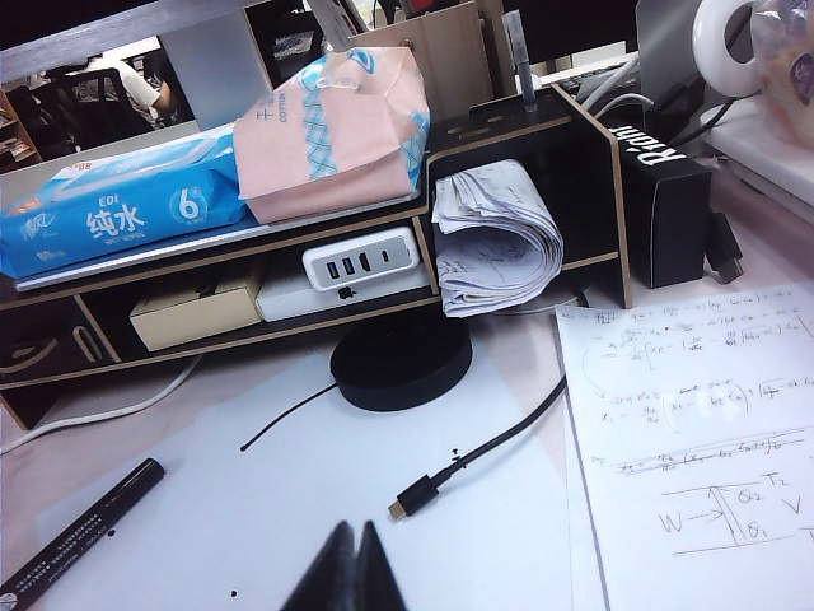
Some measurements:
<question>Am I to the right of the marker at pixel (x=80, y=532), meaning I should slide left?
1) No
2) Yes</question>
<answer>2) Yes</answer>
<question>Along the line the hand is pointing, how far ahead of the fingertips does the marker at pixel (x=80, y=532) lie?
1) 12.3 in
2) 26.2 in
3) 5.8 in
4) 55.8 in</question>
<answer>3) 5.8 in</answer>
